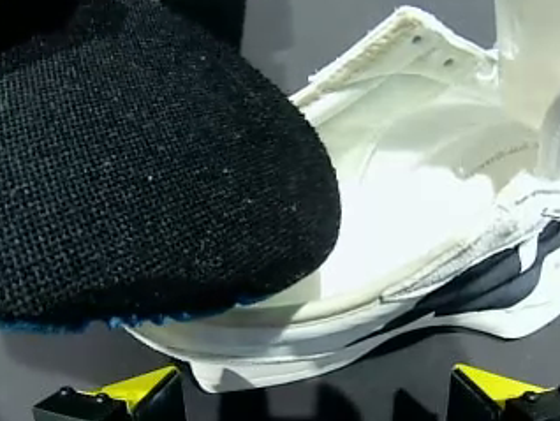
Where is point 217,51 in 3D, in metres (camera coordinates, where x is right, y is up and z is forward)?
(-0.019, 0.047, 0.103)

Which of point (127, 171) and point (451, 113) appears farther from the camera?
point (451, 113)

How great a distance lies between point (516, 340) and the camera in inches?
6.06

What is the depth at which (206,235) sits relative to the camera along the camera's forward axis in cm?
7.3

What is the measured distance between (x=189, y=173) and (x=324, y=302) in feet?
0.153

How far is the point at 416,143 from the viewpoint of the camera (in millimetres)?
157

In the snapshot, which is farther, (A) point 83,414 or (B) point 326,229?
(B) point 326,229

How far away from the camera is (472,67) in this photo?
0.366ft

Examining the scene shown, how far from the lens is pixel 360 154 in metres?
0.152

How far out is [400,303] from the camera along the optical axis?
91mm

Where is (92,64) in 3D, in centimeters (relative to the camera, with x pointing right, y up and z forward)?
(-4.3, 3.4, 7.3)

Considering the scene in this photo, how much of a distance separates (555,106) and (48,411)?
125 mm

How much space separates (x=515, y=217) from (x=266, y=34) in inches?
11.03

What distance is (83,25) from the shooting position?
2.96 inches

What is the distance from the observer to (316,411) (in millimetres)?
154

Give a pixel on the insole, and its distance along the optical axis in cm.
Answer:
(46,168), 5.7 cm

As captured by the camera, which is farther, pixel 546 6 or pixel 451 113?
pixel 451 113

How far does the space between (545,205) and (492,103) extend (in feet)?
0.233
